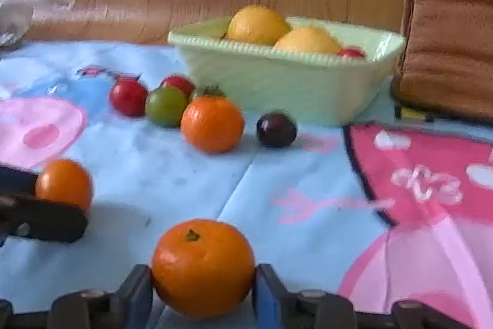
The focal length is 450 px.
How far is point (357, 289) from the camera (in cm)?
16.9
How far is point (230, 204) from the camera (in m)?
0.226
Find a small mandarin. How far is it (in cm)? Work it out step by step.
Position in the image: (203, 269)
Edge pixels: (189, 317), (214, 220)
Apparent size = sqrt((214 - 189)**2 + (317 - 220)**2) = 100 px
Real size ~ 3.2 cm
Distance from the camera = focal length * real size / apparent size = 450 * 3.2 / 100 = 14.4 cm
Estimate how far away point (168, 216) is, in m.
0.218
